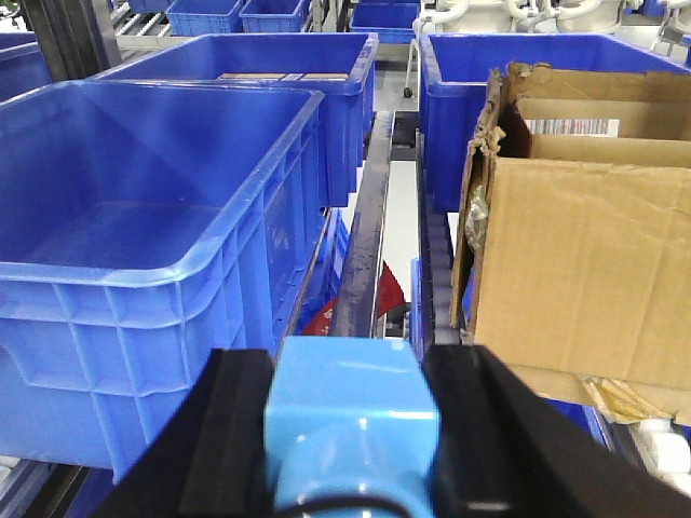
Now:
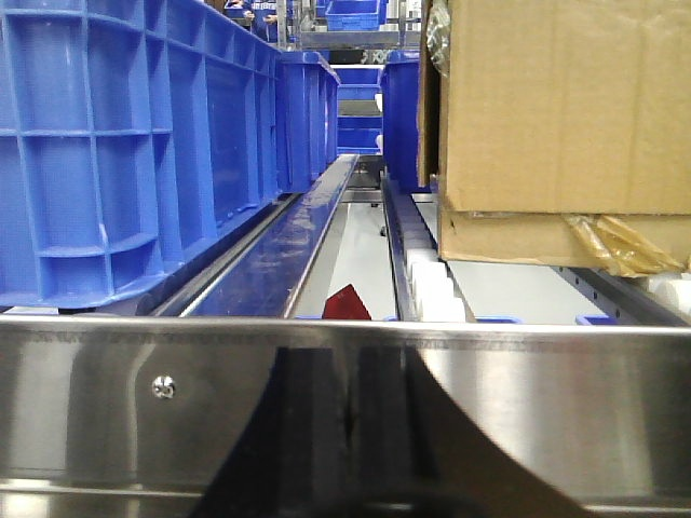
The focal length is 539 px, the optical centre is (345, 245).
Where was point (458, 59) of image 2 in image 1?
[492, 250]
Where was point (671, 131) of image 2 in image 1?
[677, 327]
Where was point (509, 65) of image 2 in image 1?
[538, 260]
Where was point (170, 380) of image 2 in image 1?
out of view
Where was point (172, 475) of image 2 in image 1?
out of view
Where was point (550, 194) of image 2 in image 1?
[563, 359]
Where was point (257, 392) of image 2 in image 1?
out of view
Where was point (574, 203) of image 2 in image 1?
[584, 368]
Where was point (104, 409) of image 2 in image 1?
out of view
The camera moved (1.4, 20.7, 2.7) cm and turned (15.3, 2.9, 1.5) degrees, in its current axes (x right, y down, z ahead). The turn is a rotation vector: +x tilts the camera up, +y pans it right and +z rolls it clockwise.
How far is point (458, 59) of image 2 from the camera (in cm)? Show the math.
Same point in image 1: (492, 250)
Lens distortion: small
With the camera's turn undone = (492, 250) rotated by (-15.3, -2.9, -1.5) degrees = (470, 393)
Disparity in y = 393 - 59 = 334 px
Pixels from centre = 393 - 245 = 148 px
Depth = (focal length * move down - pixels from centre * move ahead) / disparity = (539 * 20.7 - 148 * 2.7) / 334 = (11157.3 - 399.6) / 334 = 10757.7 / 334 = 32.2 cm
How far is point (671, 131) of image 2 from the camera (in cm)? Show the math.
Same point in image 1: (677, 327)
Lens distortion: small
With the camera's turn undone = (677, 327) rotated by (-15.3, -2.9, -1.5) degrees = (668, 470)
Disparity in y = 470 - 131 = 339 px
Pixels from centre = 470 - 245 = 225 px
Depth = (focal length * move down - pixels from centre * move ahead) / disparity = (539 * 20.7 - 225 * 2.7) / 339 = (11157.3 - 607.5) / 339 = 10549.8 / 339 = 31.1 cm
